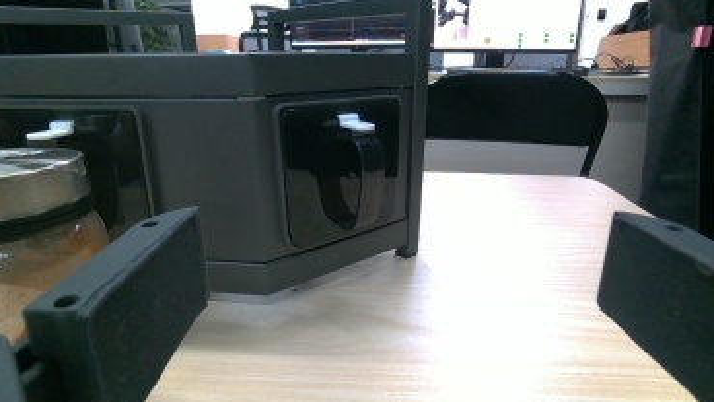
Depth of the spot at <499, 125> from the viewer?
101.6 centimeters

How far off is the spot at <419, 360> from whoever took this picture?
18.7 centimeters

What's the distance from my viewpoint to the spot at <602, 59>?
180.1 centimeters

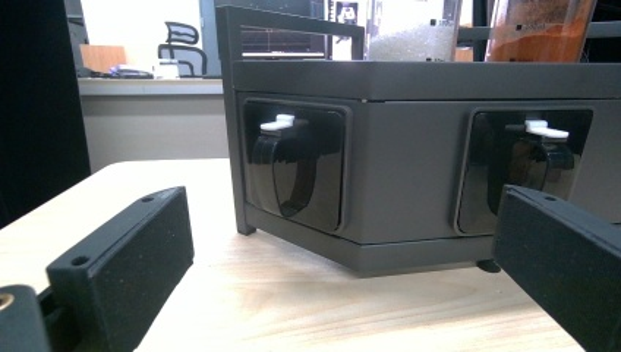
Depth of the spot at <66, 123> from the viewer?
117.9 centimeters

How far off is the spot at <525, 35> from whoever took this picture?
24.4 centimeters

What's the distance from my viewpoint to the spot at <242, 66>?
18.7 centimeters

